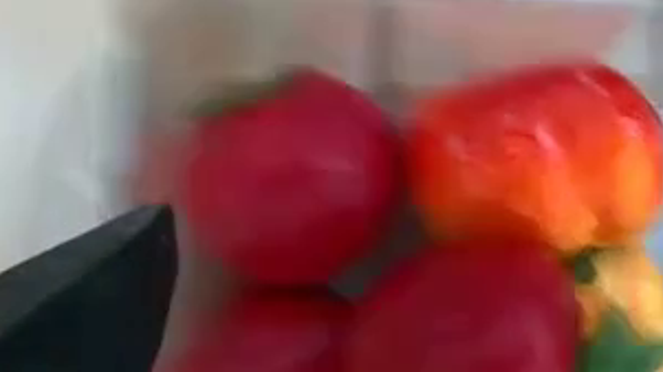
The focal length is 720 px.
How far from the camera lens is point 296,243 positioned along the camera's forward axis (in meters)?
0.19

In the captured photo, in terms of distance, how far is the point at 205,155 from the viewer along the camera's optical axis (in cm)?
19.2

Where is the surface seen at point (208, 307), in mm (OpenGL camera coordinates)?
(-42, -41, -254)

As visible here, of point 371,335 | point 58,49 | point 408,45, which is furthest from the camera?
point 408,45

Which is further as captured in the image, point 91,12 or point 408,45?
point 408,45

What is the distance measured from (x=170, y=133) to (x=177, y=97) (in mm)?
12

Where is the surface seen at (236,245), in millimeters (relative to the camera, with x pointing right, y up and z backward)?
(-25, -15, -194)

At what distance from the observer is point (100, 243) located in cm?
9.3

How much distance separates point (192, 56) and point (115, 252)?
16.8 centimetres

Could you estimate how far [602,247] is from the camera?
194 millimetres

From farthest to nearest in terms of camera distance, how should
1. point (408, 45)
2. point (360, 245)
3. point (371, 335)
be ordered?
point (408, 45), point (360, 245), point (371, 335)

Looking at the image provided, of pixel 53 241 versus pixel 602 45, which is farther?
pixel 602 45

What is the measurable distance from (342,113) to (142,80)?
8.7 cm

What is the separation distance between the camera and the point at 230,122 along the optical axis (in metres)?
0.19

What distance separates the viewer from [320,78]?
0.20m

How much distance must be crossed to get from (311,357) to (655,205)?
0.10 meters

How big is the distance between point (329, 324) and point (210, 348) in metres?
0.04

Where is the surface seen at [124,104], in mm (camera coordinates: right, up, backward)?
(-70, 28, -244)

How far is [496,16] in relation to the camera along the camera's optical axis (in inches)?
10.54

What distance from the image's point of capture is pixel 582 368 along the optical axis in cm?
16.9

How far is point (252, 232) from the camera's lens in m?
0.19

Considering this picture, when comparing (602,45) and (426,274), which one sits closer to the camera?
(426,274)

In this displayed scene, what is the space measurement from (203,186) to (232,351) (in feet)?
0.16
